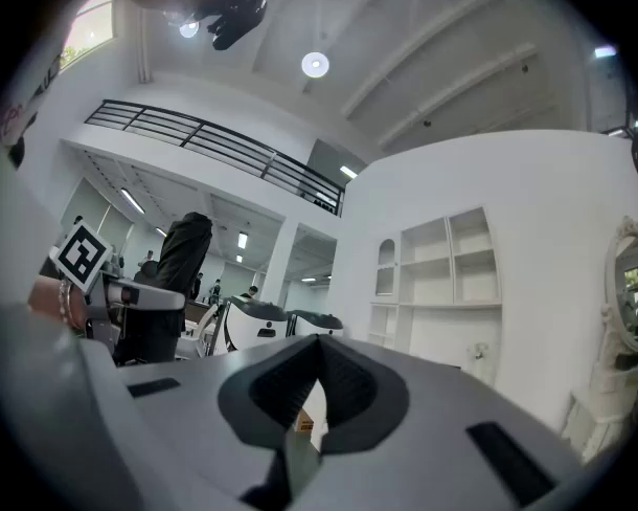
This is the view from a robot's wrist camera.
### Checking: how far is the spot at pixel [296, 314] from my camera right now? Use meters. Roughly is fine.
About 1.67 meters from the camera.

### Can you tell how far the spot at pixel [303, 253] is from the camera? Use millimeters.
Approximately 4676 millimeters.

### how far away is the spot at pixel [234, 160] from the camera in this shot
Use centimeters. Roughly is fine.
Maybe 237 centimeters.

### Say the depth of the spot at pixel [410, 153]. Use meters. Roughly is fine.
About 1.81 meters.

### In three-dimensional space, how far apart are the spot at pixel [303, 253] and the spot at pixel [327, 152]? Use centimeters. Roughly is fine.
Close to 299 centimeters.

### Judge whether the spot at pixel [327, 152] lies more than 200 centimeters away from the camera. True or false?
True.

